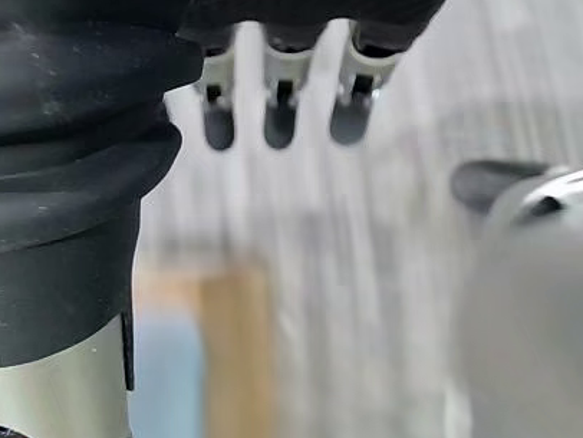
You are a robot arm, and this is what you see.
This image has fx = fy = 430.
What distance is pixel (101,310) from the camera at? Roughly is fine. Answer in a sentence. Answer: The image puts pixel (101,310) at a depth of 7 centimeters.
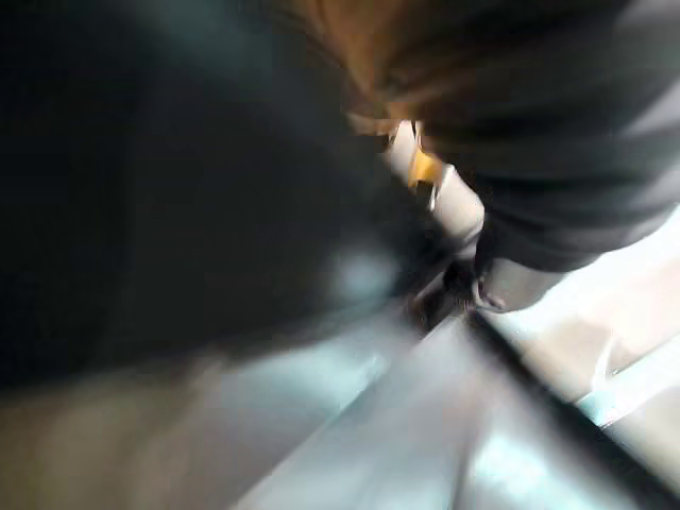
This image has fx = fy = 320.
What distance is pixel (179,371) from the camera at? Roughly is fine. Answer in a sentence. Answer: The image puts pixel (179,371) at a depth of 9 centimeters.
